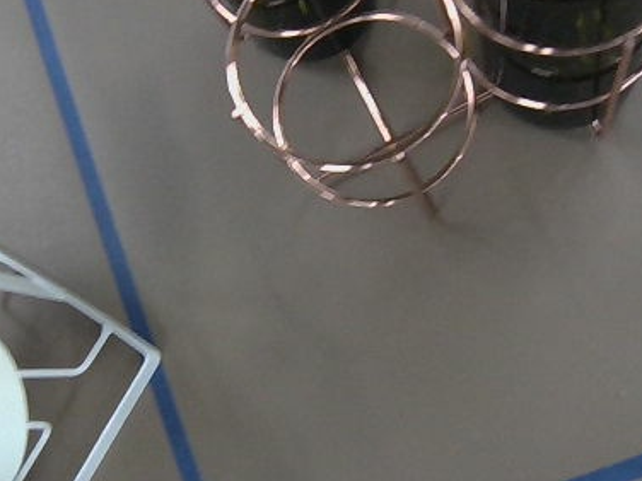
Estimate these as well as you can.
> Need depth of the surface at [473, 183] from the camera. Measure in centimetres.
Roughly 38.2 centimetres.
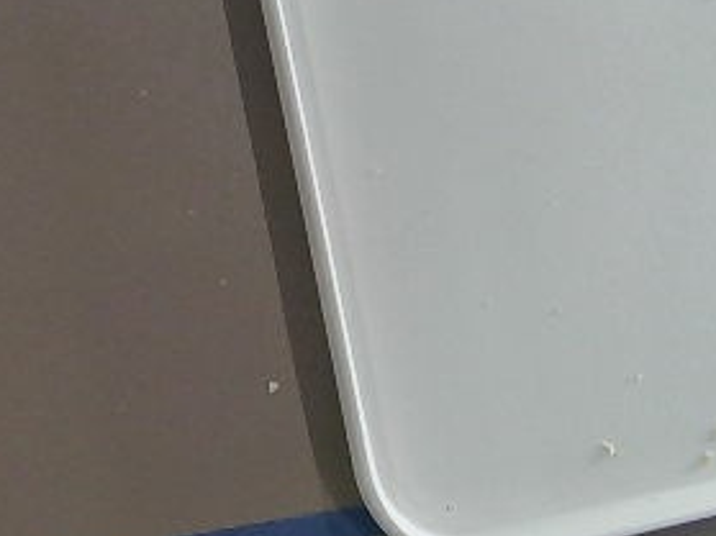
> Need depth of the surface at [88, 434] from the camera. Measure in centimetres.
Roughly 31.4 centimetres.
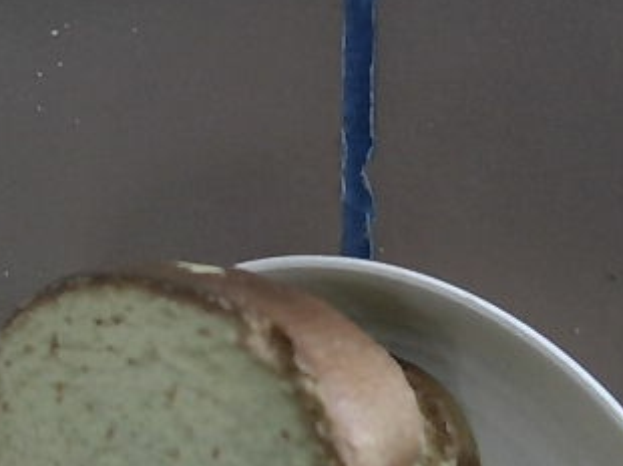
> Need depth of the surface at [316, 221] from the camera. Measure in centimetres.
Roughly 26.2 centimetres.
